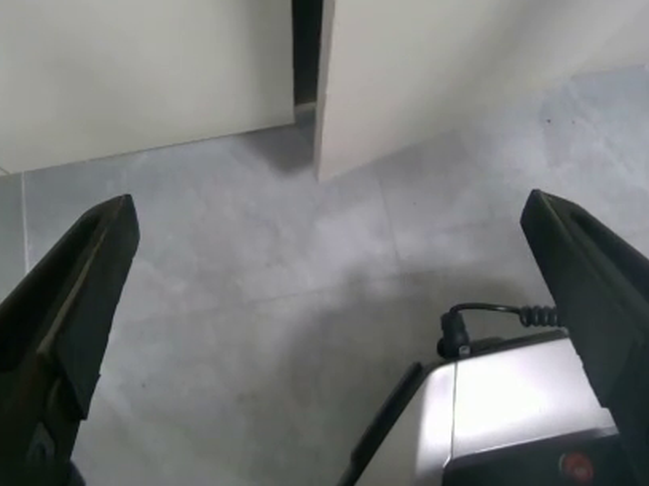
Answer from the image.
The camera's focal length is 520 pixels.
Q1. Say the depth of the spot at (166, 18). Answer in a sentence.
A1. The estimated depth of the spot at (166, 18) from the camera is 46 centimetres.

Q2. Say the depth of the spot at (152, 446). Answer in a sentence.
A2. The estimated depth of the spot at (152, 446) from the camera is 73 centimetres.

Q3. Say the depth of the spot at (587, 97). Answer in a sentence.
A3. The estimated depth of the spot at (587, 97) from the camera is 89 centimetres.

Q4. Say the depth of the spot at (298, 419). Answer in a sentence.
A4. The estimated depth of the spot at (298, 419) from the camera is 74 centimetres.

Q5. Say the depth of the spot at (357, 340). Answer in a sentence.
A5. The estimated depth of the spot at (357, 340) from the camera is 77 centimetres.

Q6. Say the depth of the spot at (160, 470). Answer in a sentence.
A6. The estimated depth of the spot at (160, 470) from the camera is 72 centimetres.

